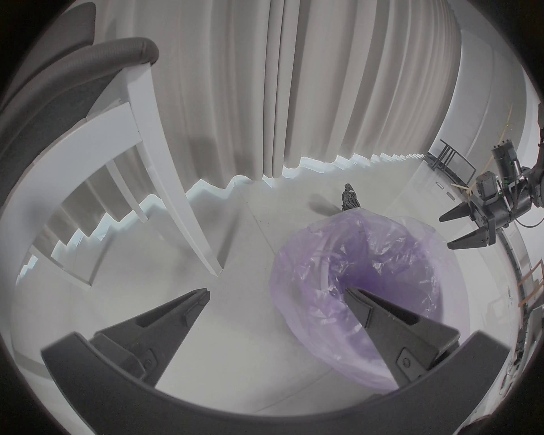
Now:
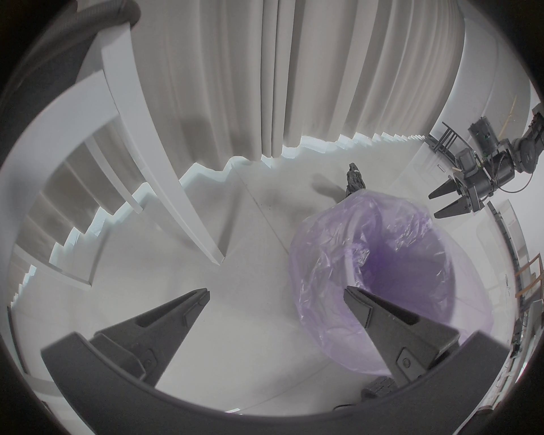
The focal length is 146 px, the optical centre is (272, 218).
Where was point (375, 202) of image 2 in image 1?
[362, 220]
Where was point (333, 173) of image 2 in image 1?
[330, 193]
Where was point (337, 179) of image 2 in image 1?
[334, 199]
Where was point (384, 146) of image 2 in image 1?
[383, 166]
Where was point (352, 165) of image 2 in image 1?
[347, 185]
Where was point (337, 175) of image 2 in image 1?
[334, 195]
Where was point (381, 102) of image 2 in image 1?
[378, 123]
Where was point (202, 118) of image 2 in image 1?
[209, 139]
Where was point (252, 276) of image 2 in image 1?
[248, 288]
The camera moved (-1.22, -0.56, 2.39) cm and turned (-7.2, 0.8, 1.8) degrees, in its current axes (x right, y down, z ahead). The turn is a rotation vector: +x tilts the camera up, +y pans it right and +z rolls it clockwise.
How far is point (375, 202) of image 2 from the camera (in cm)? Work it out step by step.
Match in image 1: (362, 220)
Lens distortion: too large to triangulate
Depth ≈ 17.9 cm
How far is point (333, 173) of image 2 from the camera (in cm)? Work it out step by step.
Match in image 1: (330, 193)
Lens distortion: small
Without the rotation = (330, 193) rotated by (7.2, -0.8, -1.8) degrees = (328, 172)
Disparity in x = 328 - 333 = -5 px, too small to triangulate
Depth ≈ 59.4 cm
